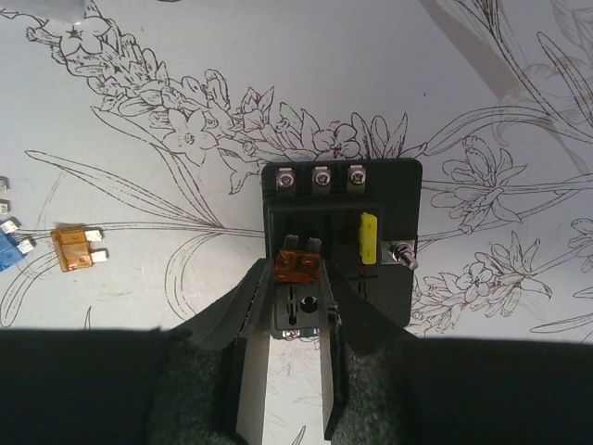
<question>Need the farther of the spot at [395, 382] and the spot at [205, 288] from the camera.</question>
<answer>The spot at [205, 288]</answer>
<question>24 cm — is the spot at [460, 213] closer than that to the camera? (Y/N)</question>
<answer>Y</answer>
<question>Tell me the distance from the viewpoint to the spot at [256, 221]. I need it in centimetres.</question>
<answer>16.4 cm</answer>
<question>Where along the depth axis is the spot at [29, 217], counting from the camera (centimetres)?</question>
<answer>15.3 cm</answer>
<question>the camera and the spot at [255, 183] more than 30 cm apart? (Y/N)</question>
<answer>N</answer>
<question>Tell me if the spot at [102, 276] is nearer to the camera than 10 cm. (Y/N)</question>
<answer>N</answer>
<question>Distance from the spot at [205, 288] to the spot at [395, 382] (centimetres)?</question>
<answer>14.6 cm</answer>
